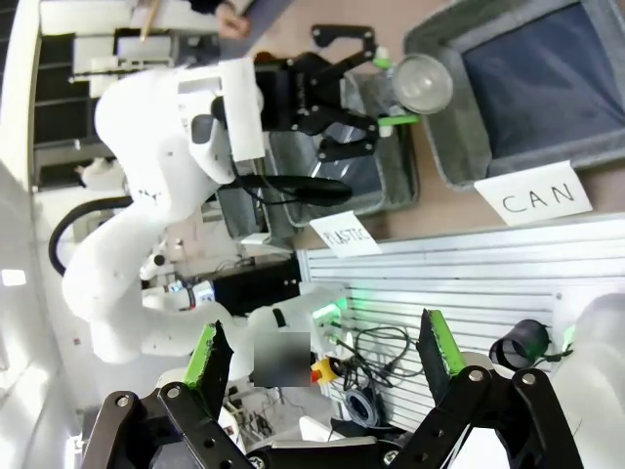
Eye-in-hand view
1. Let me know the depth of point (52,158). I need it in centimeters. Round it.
Roughly 431cm.
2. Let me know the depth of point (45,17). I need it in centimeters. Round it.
Roughly 289cm.
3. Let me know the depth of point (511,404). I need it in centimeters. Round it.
Roughly 9cm.
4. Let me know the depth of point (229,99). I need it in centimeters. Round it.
Roughly 24cm.
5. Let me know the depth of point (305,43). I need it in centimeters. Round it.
Roughly 73cm.
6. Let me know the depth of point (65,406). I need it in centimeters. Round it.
Roughly 355cm.
